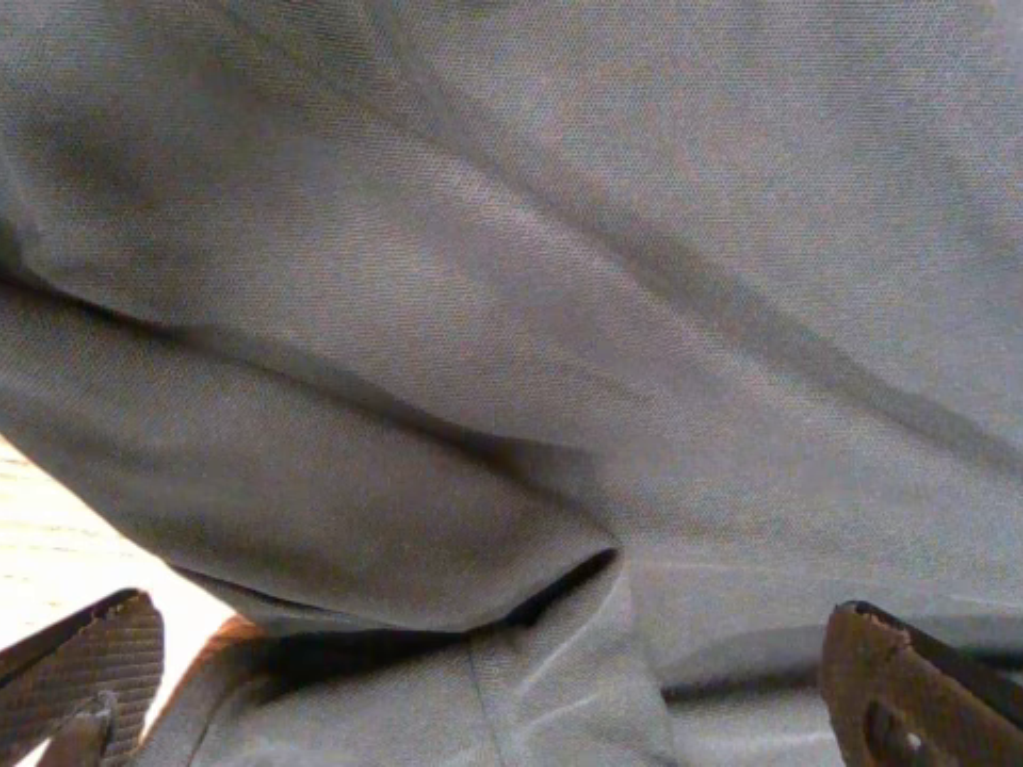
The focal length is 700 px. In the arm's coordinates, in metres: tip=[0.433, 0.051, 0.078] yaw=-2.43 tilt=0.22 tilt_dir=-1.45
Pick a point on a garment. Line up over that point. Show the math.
Garment: at (582, 333)
Going straight down, the gripper lands at: (451, 428)
Error right in the image ≈ 0.032 m
Error up in the image ≈ 0.024 m
Image right, in the arm's axes = (cos(yaw), sin(yaw)) = (cos(-2.43), sin(-2.43)) = (-0.757, -0.653)
Image up, in the arm's axes = (-sin(yaw), cos(yaw)) = (0.653, -0.757)
Move = error right × image right + error up × image up = 0.032 × (-0.757, -0.653) + 0.024 × (0.653, -0.757) = (-0.009, -0.039) m
Goal = tip + move = (0.433, 0.051) + (-0.009, -0.039) = (0.424, 0.012) m
Distance to move = √((-0.009)² + (-0.039)²) = 0.040 m
Lined up before the move (within 0.02 m)? 0.040 ≥ 0.02, so no
